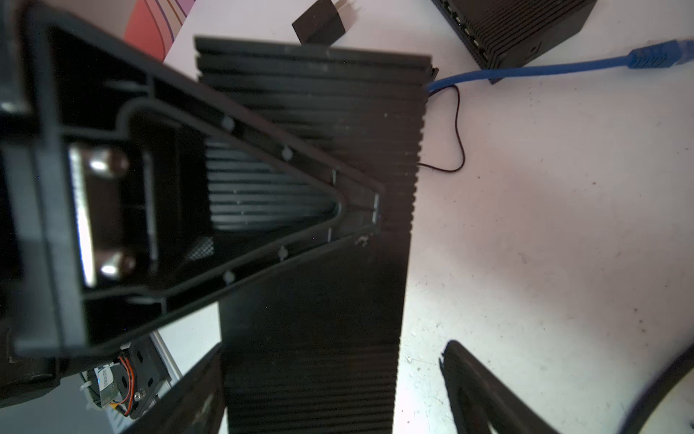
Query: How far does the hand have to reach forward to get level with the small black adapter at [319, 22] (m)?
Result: The small black adapter at [319, 22] is 0.256 metres ahead.
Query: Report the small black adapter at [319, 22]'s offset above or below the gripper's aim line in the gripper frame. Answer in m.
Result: The up/down offset of the small black adapter at [319, 22] from the tool axis, in the end effector's frame, is 0.143 metres up.
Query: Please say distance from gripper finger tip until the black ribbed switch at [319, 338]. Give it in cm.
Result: The black ribbed switch at [319, 338] is 1.8 centimetres away.
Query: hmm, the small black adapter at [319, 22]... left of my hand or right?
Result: My answer: left.
